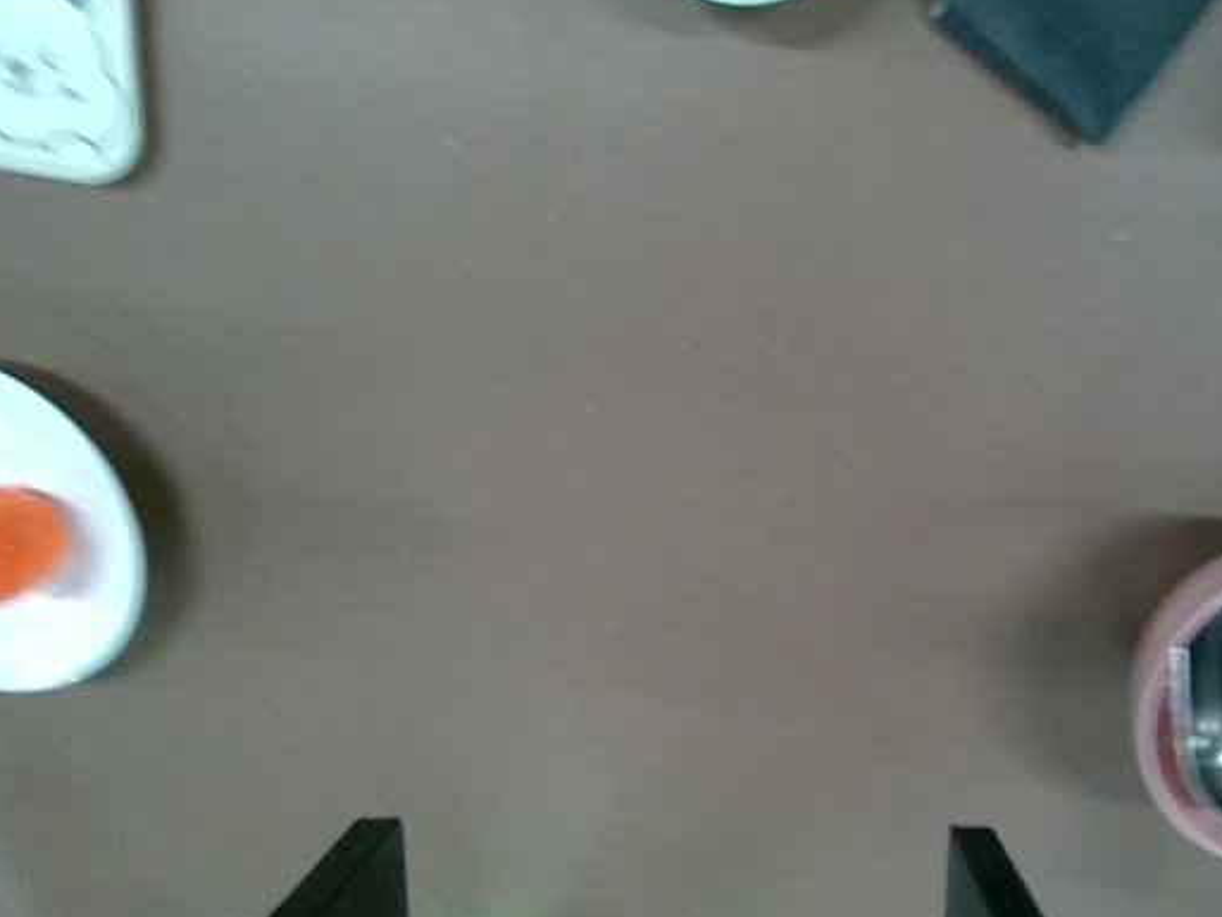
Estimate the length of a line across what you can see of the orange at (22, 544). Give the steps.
Real size ≈ 6.4 cm
Edges: (22, 489), (22, 591)
Size in pixels = 591 - 489 = 102 px
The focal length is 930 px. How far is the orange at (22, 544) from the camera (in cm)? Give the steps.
Distance from the camera = focal length × real size / size in pixels = 930 × 6.4 / 102 = 58.4 cm
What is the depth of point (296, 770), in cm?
65.1
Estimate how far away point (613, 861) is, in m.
0.657
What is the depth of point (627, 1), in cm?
48.0
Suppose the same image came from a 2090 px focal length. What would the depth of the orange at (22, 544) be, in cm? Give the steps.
Distance from the camera = focal length × real size / size in pixels = 2090 × 6.4 / 102 = 131.1 cm
